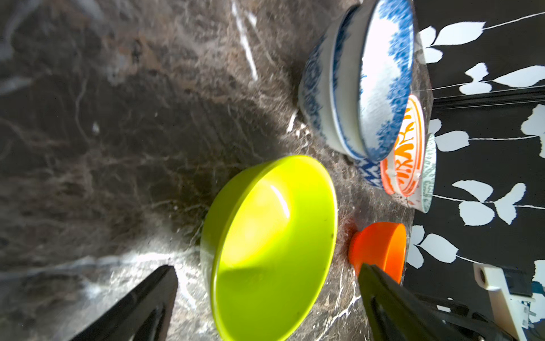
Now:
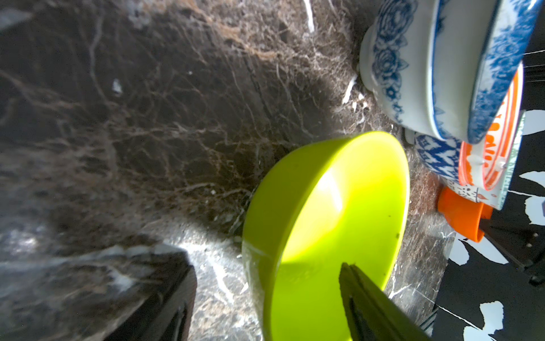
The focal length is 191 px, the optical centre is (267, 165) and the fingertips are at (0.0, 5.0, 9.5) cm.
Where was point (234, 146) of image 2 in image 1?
[194, 169]
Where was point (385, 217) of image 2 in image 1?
[322, 221]
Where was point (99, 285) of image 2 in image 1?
[70, 293]
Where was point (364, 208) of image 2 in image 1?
[305, 215]
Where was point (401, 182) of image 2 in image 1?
[329, 192]
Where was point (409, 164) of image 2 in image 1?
[351, 178]
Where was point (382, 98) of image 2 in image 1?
[313, 128]
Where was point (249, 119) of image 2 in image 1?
[206, 147]
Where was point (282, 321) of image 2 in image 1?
[234, 320]
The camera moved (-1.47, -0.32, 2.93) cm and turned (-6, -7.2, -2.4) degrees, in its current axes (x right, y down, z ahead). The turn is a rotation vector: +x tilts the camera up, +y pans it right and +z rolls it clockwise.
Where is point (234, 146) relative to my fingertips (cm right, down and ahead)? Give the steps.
Match in image 1: (194, 169)
Lens distortion: small
Without the rotation = (194, 169) rotated by (6, 7.2, 2.4) degrees = (220, 147)
Shift in x = 220 - 234 = -14 px
Pixels from centre = 220 - 267 = -47 px
Depth = (focal length * move right - pixels from centre * move ahead) / shift = (191 * (-1.47) - (-47) * 2.93) / (-14) = (-280.77 - (-137.71)) / (-14) = -143.06 / (-14) = 10.2 cm
Right of the camera = (x - centre x) * depth / focal length = (234 - 267) * 10.2 / 191 = -1.8 cm
Down from the camera = (y - centre y) * depth / focal length = (146 - 165) * 10.2 / 191 = -1.0 cm
From the fingertips = (right, down, depth) - fingertips = (-1.8, -1.0, 10.2) - (0.0, 5.0, 9.5) = (-1.8, -6.0, 0.7) cm
Would closing now pinch that exact spot? no
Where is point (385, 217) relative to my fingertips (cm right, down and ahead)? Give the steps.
Match in image 1: (322, 221)
Lens distortion: small
Without the rotation = (322, 221) rotated by (6, 7.2, 2.4) degrees = (345, 205)
Shift in x = 345 - 385 = -40 px
Pixels from centre = 345 - 267 = 78 px
Depth = (focal length * move right - pixels from centre * move ahead) / shift = (191 * (-1.47) - 78 * 2.93) / (-40) = (-280.77 - 228.54) / (-40) = -509.31 / (-40) = 12.7 cm
Right of the camera ~ 7.8 cm
Down from the camera ~ 3.2 cm
From the fingertips = (right, down, depth) - fingertips = (7.8, 3.2, 12.7) - (0.0, 5.0, 9.5) = (7.8, -1.8, 3.2) cm
Would closing now pinch that exact spot? no
